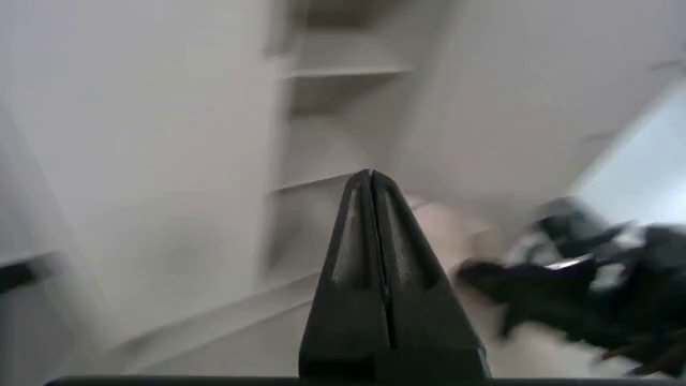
(1) How far is the surface at (23, 347) from where the picture was taken?
Solution: 39.1 cm
(2) Along the viewing direction, how far away is the surface at (46, 349)?
Solution: 40.6 cm
(3) How far apart, point to point, are the surface at (23, 347) and the surface at (46, 349)?
Solution: 2.2 cm
